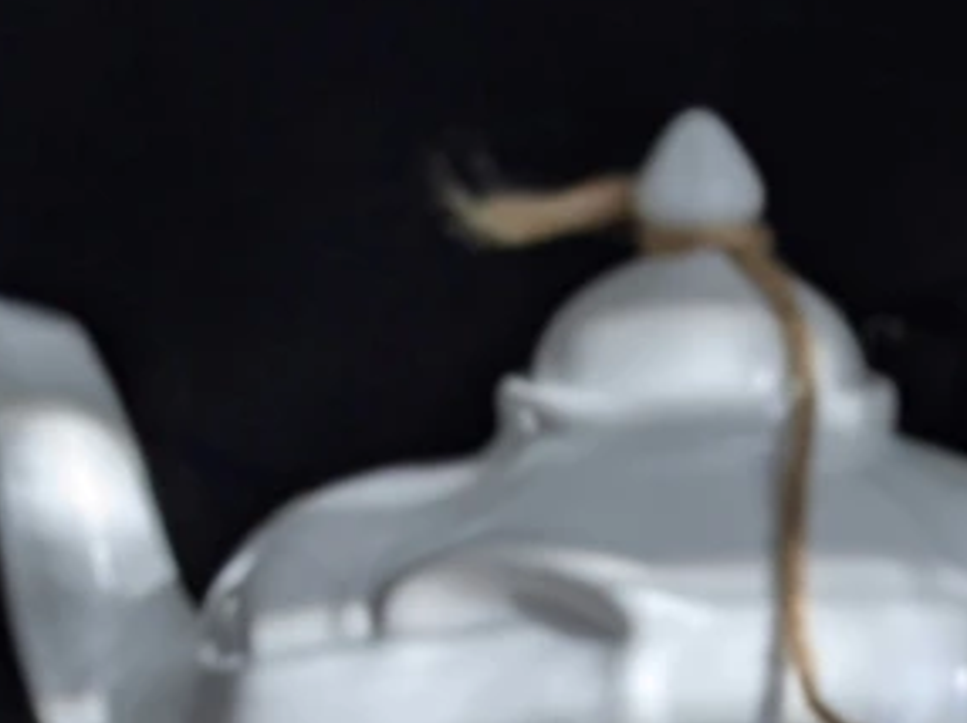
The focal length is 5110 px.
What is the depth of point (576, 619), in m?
0.756
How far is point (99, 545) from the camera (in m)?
0.803
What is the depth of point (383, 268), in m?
0.922
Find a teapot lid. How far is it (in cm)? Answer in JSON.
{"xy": [691, 315], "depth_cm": 76.5}
